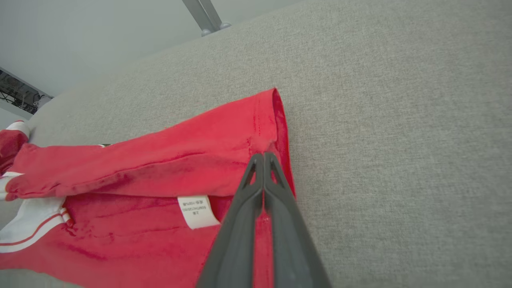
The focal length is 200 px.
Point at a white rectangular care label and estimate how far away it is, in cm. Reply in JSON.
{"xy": [194, 204], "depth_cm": 14.9}
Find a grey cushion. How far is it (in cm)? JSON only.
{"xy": [388, 70], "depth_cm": 18.0}
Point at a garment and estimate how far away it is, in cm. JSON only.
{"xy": [130, 246], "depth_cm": 17.4}
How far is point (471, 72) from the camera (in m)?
0.155
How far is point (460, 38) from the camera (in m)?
0.174
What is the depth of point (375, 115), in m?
0.163
